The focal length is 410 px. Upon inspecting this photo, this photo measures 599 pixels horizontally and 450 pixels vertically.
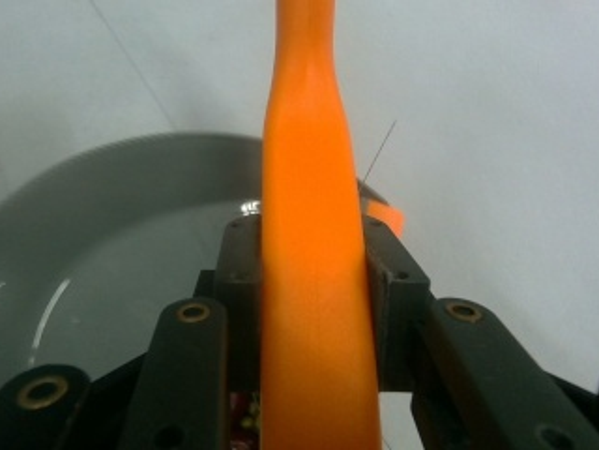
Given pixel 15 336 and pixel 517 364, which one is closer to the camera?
pixel 517 364

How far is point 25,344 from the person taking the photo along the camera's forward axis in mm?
162

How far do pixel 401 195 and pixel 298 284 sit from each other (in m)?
0.124

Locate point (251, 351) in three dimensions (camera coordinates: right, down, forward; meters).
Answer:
(-0.009, 0.024, 0.078)

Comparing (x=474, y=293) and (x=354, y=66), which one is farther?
(x=354, y=66)

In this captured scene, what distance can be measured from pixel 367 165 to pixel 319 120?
0.330 ft

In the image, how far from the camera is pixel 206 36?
25.5 centimetres

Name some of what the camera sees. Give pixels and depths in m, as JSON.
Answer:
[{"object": "spatula", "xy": [311, 188], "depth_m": 0.094}]

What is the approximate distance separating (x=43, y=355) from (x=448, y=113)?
223mm

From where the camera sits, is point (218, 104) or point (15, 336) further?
point (218, 104)

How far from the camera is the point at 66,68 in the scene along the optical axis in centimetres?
24.7

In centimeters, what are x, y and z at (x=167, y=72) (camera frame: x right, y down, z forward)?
(-8.0, -9.3, 24.2)

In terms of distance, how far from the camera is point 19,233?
158 mm

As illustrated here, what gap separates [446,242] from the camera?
0.182m

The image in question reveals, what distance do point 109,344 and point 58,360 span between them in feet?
0.072

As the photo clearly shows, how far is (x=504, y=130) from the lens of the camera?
21.0 centimetres

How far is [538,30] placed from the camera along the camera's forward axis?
0.243m

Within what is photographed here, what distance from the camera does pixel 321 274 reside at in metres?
0.084
